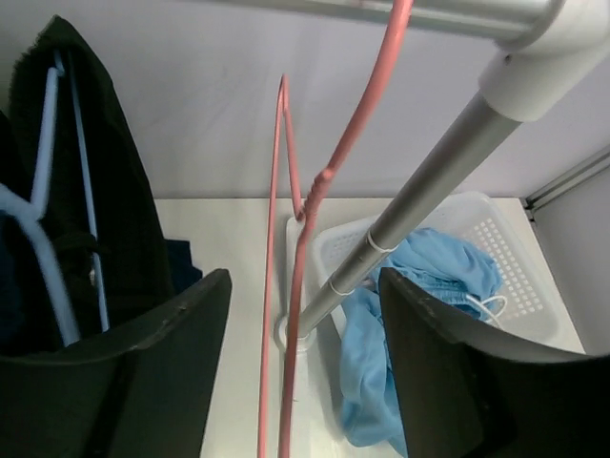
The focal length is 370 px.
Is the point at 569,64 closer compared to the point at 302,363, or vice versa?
the point at 569,64

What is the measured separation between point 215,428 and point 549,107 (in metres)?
0.493

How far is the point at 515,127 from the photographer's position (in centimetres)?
12.9

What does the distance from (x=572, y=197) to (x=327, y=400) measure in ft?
2.116

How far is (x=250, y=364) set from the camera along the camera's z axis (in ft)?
1.672

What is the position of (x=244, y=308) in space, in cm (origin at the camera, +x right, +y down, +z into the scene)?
(-9.3, 11.4, 54.2)

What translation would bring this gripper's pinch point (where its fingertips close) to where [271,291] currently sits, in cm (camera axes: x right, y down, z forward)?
(-5.4, 7.5, 41.6)

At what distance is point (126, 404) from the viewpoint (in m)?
0.065

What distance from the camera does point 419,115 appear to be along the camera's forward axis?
0.505 meters

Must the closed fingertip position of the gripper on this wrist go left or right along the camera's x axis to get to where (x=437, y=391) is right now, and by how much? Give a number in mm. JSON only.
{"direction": "right", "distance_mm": 32}

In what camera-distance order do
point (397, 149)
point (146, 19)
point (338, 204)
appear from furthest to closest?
1. point (338, 204)
2. point (397, 149)
3. point (146, 19)

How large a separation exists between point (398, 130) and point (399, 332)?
455 millimetres

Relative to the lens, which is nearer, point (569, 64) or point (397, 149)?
point (569, 64)

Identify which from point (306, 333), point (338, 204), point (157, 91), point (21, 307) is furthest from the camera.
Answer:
point (338, 204)

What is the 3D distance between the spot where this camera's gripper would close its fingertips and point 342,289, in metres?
0.166

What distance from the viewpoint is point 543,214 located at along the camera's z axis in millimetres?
813

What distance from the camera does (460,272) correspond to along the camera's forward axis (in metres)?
0.567

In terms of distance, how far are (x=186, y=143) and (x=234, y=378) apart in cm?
31.7

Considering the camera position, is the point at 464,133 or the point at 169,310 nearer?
the point at 169,310

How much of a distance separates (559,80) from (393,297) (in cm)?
8.3

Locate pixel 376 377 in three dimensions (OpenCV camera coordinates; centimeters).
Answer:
(8.2, 17.5, 44.0)

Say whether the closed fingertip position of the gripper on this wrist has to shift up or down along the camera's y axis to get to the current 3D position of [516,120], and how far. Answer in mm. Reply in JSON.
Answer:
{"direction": "up", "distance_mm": 55}

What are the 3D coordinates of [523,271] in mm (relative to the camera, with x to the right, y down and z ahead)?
(351, 66, 598)

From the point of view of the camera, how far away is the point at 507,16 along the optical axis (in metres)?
0.087

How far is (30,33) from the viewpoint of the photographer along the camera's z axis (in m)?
0.317

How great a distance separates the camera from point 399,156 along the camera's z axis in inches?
23.20

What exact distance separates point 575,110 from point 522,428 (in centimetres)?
65.0
